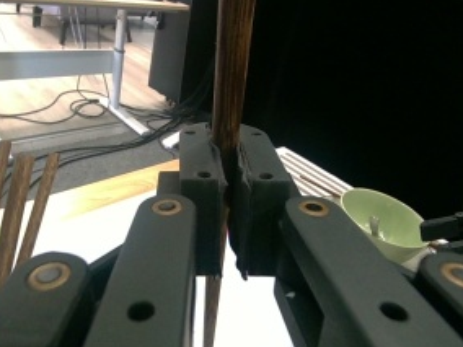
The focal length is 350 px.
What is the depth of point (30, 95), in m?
2.23
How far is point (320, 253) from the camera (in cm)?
6.1
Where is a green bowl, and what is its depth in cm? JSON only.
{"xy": [395, 250], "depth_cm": 43.6}
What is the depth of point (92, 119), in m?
2.11
